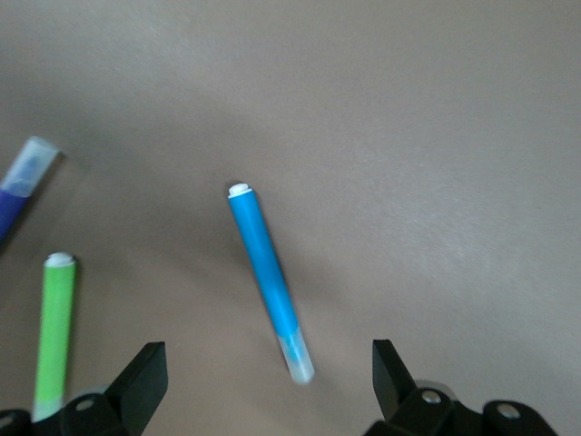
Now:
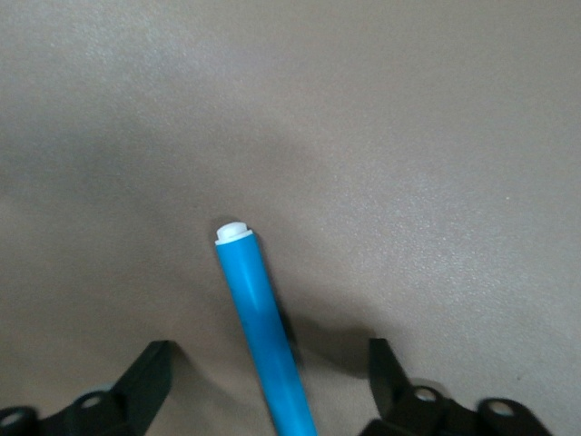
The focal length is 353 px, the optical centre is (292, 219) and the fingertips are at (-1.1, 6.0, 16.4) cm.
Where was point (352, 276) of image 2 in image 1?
[318, 218]
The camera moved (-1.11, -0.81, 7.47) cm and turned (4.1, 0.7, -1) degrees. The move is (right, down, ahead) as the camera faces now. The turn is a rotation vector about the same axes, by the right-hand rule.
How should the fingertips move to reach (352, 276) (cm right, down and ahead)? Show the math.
In image 1: (318, 218)
Lens distortion: small
With the camera's turn undone = (318, 218) rotated by (-4.1, -0.7, 1) degrees = (314, 244)
Shift in x = 314 - 352 = -38 px
Pixels from centre = 314 - 292 = 22 px
Depth = (focal length * move right - pixels from centre * move ahead) / shift = (353 * (-1.11) - 22 * 7.47) / (-38) = (-391.83 - 164.34) / (-38) = -556.17 / (-38) = 14.6 cm
Right of the camera = (x - centre x) * depth / focal length = (352 - 292) * 14.6 / 353 = 2.5 cm
Down from the camera = (y - centre y) * depth / focal length = (276 - 219) * 14.6 / 353 = 2.4 cm
Offset = (right, down, depth) - fingertips = (2.5, 2.4, 14.6) - (-1.1, 6.0, 16.4) = (3.6, -3.6, -1.8) cm
Between the fingers? no
